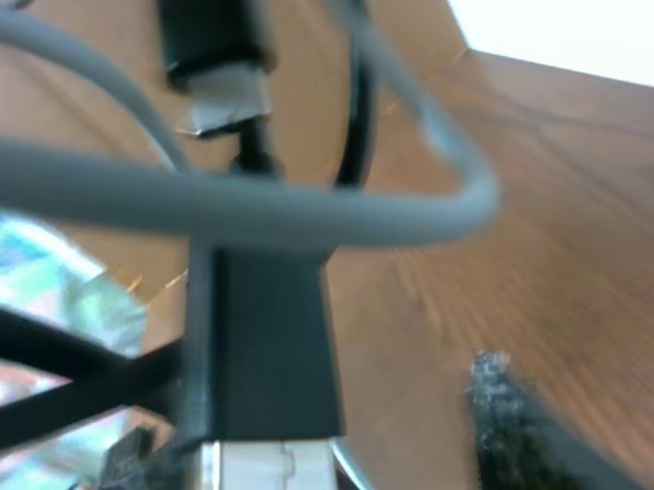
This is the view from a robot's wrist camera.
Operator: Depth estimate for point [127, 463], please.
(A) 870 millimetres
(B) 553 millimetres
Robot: (B) 553 millimetres
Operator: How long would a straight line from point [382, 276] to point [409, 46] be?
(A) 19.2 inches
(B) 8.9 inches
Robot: (A) 19.2 inches
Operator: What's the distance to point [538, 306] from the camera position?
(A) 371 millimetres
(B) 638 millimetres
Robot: (A) 371 millimetres
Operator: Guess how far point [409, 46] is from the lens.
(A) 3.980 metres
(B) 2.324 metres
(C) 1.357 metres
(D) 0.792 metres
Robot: (D) 0.792 metres
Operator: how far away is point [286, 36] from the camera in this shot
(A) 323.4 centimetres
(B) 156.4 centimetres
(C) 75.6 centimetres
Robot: (C) 75.6 centimetres
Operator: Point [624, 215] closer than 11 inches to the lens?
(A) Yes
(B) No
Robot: (B) No
